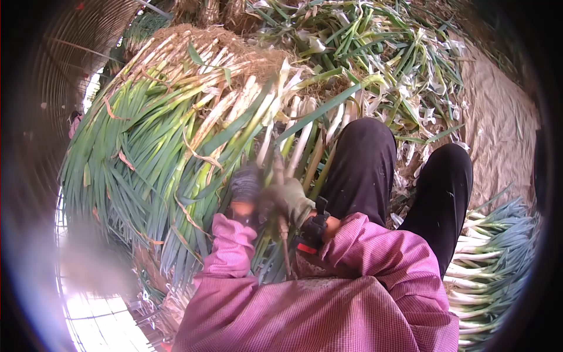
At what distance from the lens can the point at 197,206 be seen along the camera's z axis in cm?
47.5

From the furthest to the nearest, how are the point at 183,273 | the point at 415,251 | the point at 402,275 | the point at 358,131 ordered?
the point at 183,273, the point at 358,131, the point at 415,251, the point at 402,275

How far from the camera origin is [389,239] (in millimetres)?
248

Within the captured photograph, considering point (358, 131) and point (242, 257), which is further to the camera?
point (242, 257)

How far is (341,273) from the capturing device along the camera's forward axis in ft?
0.919

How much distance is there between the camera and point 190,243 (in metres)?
0.500

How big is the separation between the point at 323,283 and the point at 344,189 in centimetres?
17.9

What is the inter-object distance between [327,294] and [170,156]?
1.872 ft

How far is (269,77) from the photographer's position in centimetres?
46.5

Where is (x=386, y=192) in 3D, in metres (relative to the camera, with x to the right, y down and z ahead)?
(0.224, 0.042, 0.308)

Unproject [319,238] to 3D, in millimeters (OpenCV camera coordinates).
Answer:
(81, 122, 303)

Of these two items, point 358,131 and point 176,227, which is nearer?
point 358,131

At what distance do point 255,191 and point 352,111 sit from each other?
31.8cm

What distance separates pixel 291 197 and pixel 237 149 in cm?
24.4

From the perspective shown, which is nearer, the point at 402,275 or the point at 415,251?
the point at 402,275

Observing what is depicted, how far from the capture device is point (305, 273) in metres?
0.342

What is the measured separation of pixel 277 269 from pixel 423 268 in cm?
37.2

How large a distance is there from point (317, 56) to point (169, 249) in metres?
0.991

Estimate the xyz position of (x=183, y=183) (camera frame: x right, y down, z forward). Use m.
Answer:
(-0.295, 0.039, 0.532)

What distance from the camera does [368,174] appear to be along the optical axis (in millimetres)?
296

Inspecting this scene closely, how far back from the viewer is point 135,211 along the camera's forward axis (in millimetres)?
513

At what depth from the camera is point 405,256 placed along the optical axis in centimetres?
20.6

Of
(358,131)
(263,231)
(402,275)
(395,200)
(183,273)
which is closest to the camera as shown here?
(402,275)
